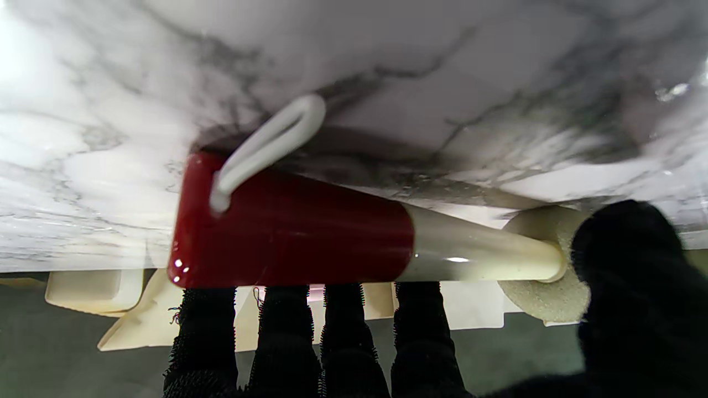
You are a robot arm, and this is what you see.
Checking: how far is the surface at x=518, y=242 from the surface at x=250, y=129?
9.8cm.
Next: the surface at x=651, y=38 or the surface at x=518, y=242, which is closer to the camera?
The surface at x=651, y=38.
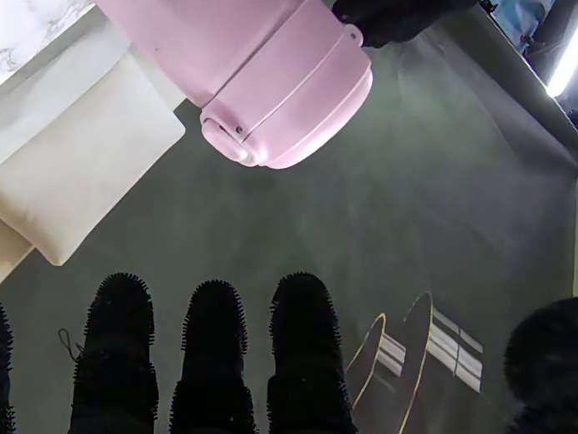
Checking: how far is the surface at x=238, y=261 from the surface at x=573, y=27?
356.5cm.
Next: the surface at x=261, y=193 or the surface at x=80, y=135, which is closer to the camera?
The surface at x=80, y=135.
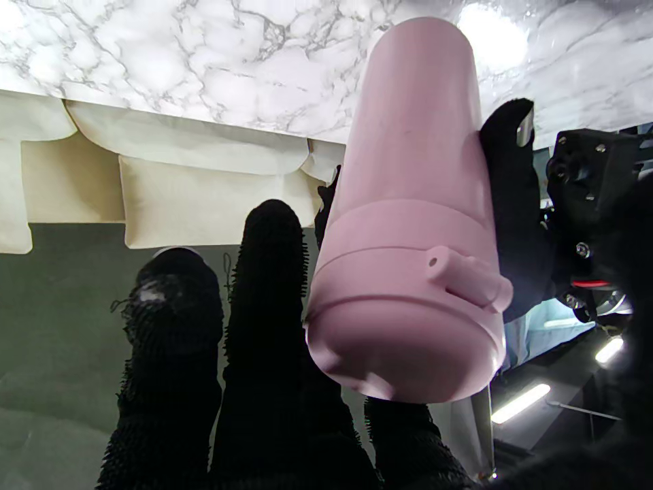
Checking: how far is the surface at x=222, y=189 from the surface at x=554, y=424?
385.9cm.
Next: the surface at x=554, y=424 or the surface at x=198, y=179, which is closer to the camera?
The surface at x=198, y=179.
